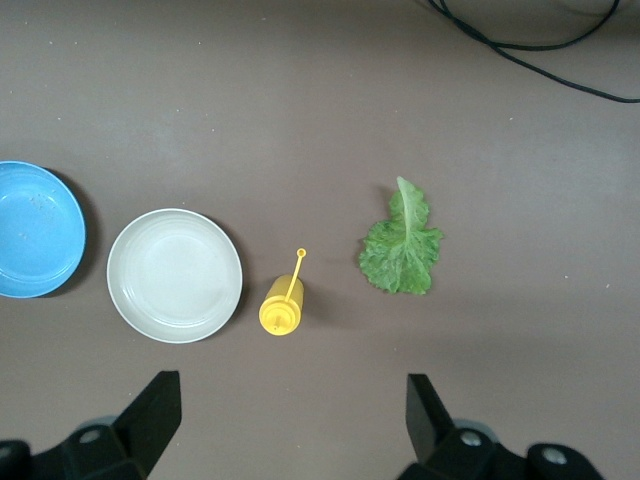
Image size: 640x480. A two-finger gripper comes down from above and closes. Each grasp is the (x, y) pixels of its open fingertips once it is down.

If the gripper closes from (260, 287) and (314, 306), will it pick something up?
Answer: No

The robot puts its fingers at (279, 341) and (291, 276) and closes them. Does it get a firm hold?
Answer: Yes

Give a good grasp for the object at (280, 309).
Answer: [[255, 300], [308, 321]]

